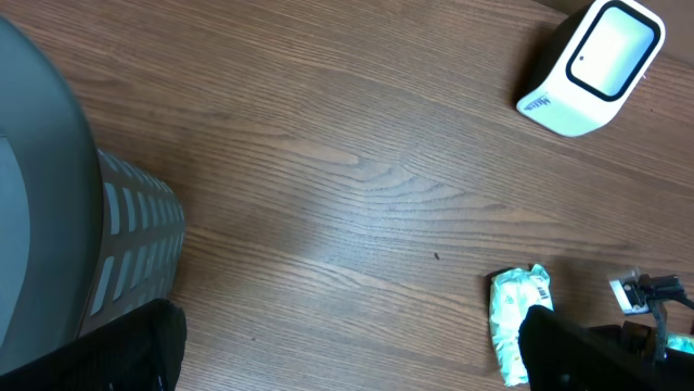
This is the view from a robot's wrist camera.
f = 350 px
pre-approach TCP alignment for the white barcode scanner: Right: 263 millimetres and up: 56 millimetres
TCP approach offset of the white barcode scanner: 319 millimetres
